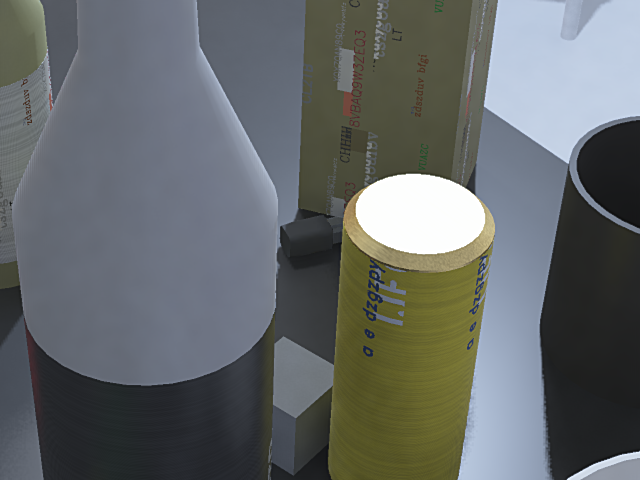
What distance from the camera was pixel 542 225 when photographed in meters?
0.714

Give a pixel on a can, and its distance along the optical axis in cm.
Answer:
[407, 328], 49.7 cm

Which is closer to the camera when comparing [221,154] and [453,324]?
[221,154]

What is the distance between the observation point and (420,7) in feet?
2.053

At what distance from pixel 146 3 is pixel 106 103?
3.1 cm

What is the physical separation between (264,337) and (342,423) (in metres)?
0.129

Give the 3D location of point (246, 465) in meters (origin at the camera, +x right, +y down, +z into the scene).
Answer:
(-0.023, 0.071, 0.448)

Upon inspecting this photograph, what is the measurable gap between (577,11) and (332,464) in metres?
2.043

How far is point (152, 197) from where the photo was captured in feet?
1.233

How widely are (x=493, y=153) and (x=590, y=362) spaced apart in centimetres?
17.8

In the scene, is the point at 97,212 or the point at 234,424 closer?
the point at 97,212

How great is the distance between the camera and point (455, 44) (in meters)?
0.631

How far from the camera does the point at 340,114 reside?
673 millimetres

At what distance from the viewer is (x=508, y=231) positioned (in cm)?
70.9

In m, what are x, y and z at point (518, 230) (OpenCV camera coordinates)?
(0.098, -0.005, 0.710)

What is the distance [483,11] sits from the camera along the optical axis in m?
0.654

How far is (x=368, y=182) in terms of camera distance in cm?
69.2

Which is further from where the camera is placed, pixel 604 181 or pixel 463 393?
pixel 604 181
